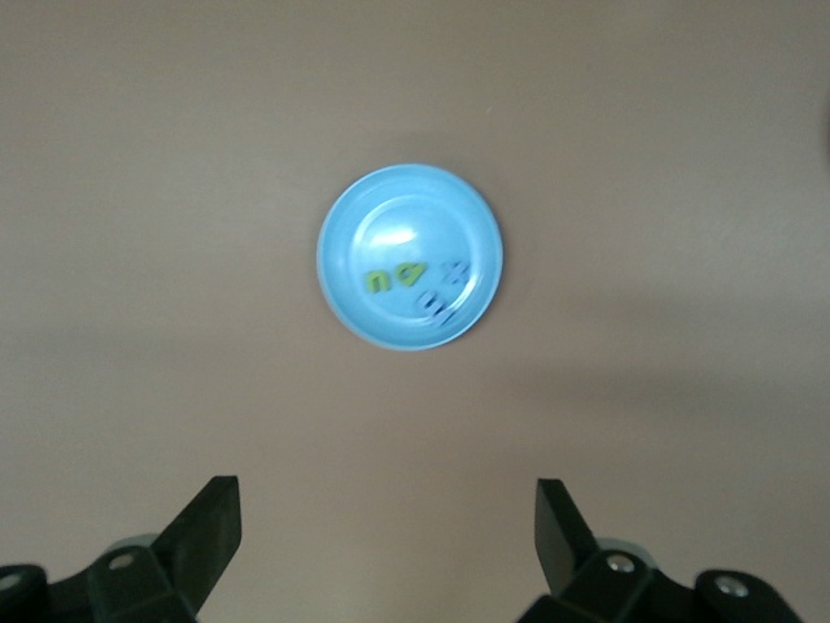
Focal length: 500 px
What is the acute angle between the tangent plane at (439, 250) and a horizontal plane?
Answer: ~1 deg
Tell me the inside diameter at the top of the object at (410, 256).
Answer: ~18.9 centimeters
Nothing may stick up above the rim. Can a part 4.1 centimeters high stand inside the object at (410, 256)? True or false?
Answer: false
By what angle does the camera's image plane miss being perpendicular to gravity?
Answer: ~9 deg
